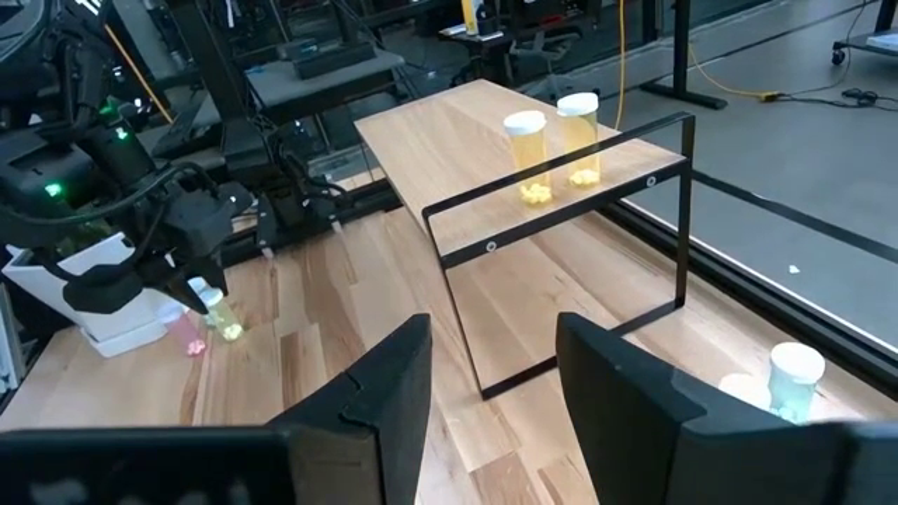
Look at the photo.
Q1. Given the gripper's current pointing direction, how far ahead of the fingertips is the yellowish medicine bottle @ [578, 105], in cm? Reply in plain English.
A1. The along-axis distance from the fingertips to the yellowish medicine bottle @ [578, 105] works out to 21.7 cm.

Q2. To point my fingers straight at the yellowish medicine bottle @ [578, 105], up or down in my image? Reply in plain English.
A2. In my own camera frame, to point at the yellowish medicine bottle @ [578, 105] I have to go up.

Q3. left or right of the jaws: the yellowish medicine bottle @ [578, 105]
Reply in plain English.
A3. Relative to the gripper, the yellowish medicine bottle @ [578, 105] is on the right.

